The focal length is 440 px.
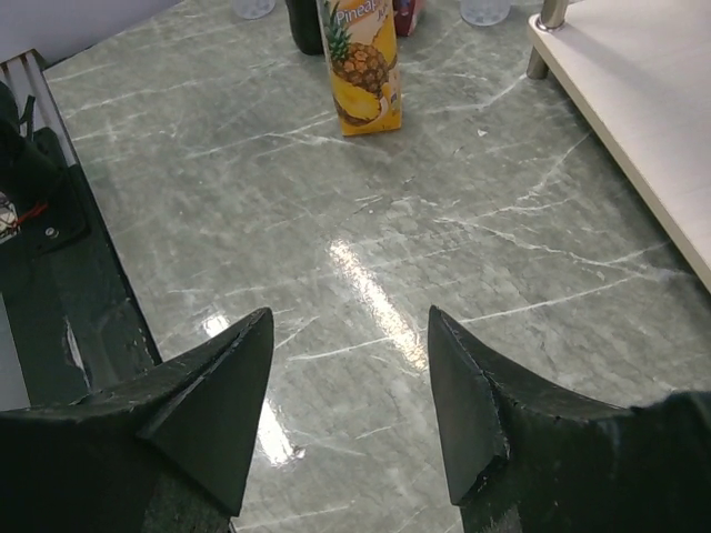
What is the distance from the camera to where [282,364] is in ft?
1.323

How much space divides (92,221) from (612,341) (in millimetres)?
559

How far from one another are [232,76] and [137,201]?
217 millimetres

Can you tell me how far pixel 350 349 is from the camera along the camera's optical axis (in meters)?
0.402

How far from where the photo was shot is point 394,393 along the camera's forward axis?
37.9 cm

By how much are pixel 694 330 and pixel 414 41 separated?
1.516 feet

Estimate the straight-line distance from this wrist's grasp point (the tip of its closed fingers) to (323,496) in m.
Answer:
0.264

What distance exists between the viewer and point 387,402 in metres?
0.377

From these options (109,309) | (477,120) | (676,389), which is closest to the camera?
(676,389)

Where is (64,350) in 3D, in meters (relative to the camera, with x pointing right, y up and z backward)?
(-0.298, -0.086, -0.431)

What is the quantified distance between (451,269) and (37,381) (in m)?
0.417

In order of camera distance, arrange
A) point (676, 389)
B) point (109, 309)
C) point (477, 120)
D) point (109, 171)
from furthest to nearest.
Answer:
point (109, 171) > point (477, 120) > point (109, 309) > point (676, 389)

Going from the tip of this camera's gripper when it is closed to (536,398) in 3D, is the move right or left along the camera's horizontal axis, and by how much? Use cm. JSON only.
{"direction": "right", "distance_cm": 3.4}

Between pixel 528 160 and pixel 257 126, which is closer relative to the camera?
pixel 528 160

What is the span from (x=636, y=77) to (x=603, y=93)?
0.039 m

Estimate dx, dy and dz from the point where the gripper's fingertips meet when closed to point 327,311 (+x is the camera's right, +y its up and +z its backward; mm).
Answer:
(-30, -27, -272)

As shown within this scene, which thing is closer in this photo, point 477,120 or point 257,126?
point 477,120

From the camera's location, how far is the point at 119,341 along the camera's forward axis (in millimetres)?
431

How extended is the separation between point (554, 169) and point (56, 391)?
1.793ft

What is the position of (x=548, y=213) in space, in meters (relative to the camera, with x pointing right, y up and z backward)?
(0.186, 0.051, -0.439)

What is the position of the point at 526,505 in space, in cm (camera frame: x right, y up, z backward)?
(2.4, -3.5, -6.4)

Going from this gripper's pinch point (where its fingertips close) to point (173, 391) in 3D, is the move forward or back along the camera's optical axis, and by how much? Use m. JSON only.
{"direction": "back", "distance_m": 0.071}

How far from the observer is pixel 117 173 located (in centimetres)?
53.7

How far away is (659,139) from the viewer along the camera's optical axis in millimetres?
387

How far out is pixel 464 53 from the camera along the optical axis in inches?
21.85

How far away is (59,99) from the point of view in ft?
2.016

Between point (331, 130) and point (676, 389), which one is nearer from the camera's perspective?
point (676, 389)
